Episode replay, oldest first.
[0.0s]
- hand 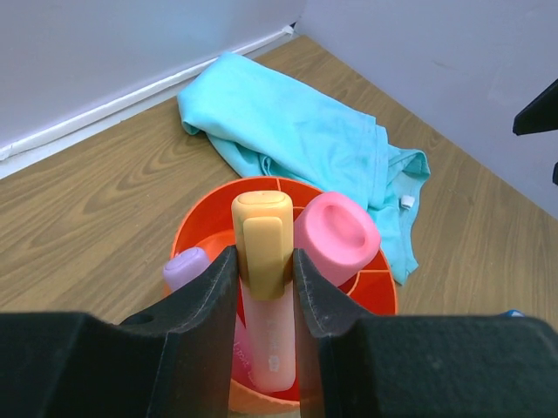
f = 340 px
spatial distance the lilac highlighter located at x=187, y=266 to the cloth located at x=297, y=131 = 289mm
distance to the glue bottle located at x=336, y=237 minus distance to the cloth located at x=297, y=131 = -252mm
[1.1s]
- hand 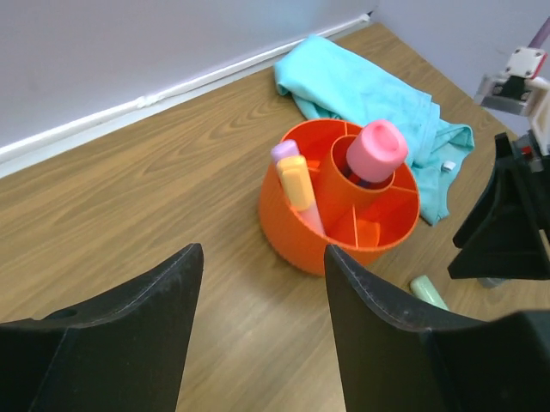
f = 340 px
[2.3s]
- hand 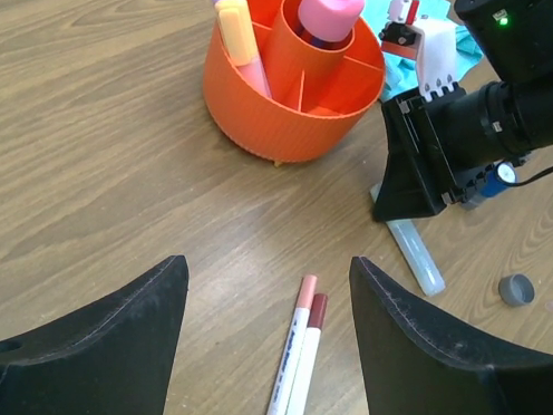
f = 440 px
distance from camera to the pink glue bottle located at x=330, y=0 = 303mm
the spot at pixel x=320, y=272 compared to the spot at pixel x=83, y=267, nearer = the spot at pixel x=83, y=267
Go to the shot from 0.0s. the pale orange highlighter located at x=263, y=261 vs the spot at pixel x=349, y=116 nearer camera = the pale orange highlighter located at x=263, y=261
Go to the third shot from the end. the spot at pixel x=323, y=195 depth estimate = 170mm
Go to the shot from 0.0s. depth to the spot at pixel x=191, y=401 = 68mm
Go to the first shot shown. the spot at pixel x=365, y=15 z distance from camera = 579mm
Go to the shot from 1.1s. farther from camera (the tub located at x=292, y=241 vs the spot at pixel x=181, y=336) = the tub located at x=292, y=241
